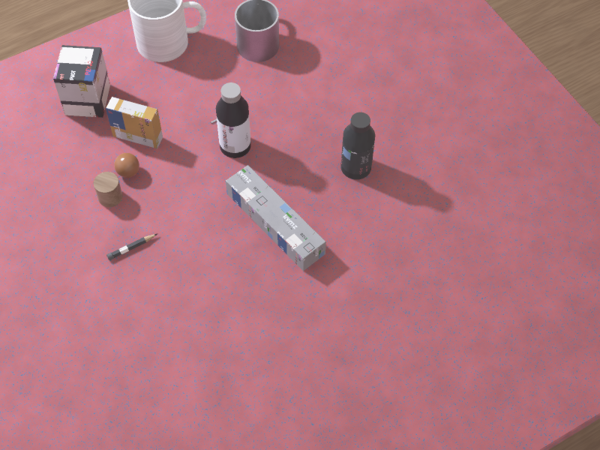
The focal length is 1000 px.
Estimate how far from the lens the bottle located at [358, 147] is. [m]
1.54
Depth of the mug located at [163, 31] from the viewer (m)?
1.68
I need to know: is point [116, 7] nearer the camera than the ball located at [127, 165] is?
no
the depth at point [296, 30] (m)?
1.78
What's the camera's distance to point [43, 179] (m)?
1.62
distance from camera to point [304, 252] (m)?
1.51
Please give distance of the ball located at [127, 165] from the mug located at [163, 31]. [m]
0.25
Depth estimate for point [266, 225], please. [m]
1.54
